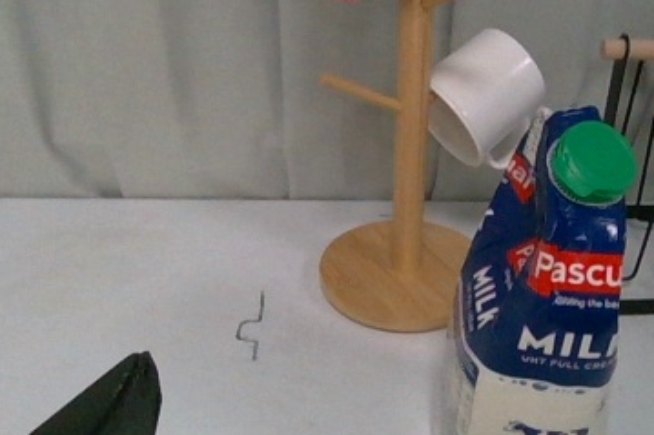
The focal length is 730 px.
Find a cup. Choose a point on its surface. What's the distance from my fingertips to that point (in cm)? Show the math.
Where the fingertips would meet: pixel (441, 361), depth: about 10.2 cm
Cup: pixel (489, 88), depth: about 46.4 cm
Forward = object depth - fingertip depth = 46.4 - 10.2 = 36.2 cm
Right of the fingertips: about 6.2 cm
Down from the fingertips: about -9.8 cm
Total distance = sqrt(forward^2 + right^2 + down^2) = sqrt(36.2^2 + 6.2^2 + (-9.8)^2) = 38.0 cm
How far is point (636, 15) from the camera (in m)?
0.535
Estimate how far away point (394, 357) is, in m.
0.473
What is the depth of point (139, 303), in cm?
51.8
